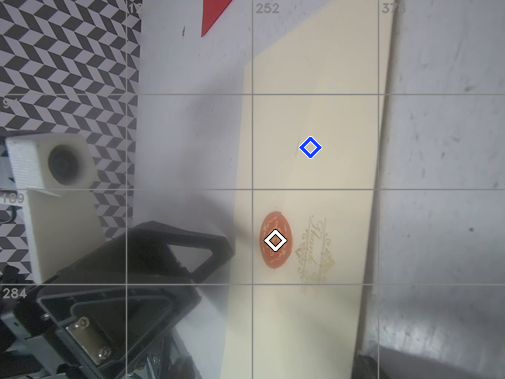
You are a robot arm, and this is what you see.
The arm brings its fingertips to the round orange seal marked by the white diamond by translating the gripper 0.008 m to the right, 0.020 m up and 0.055 m forward.
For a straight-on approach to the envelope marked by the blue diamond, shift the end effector 0.023 m to the right and 0.066 m up.
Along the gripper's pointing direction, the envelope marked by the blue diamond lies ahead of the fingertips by 0.057 m.
